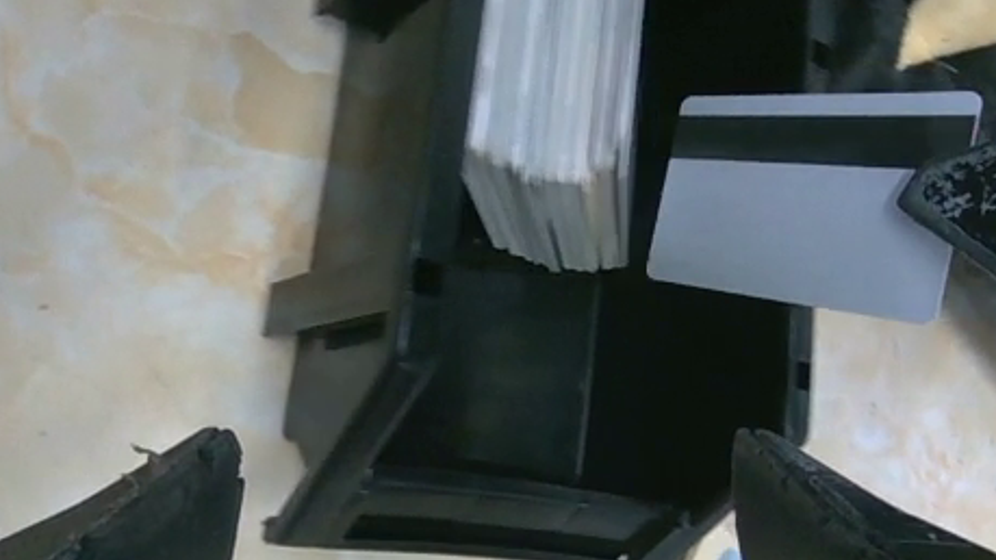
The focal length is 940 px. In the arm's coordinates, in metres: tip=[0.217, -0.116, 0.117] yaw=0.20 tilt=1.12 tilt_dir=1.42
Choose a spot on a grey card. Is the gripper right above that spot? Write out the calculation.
Grey card: pixel (786, 228)
Going straight down, the gripper lands at: (335, 444)
Error right in the image ≈ 0.099 m
Error up in the image ≈ 0.051 m
Image right, in the arm's axes = (cos(yaw), sin(yaw)) = (cos(0.20), sin(0.20)) = (0.980, 0.199)
Image up, in the arm's axes = (-sin(yaw), cos(yaw)) = (-0.199, 0.980)
Move = error right × image right + error up × image up = 0.099 × (0.980, 0.199) + 0.051 × (-0.199, 0.980) = (0.087, 0.070) m
Target = tip + move = (0.217, -0.116) + (0.087, 0.070) = (0.304, -0.046) m
Distance to move = √(0.087² + 0.070²) = 0.112 m
Lined up (within 0.02 m)? 0.112 ≥ 0.02, so no
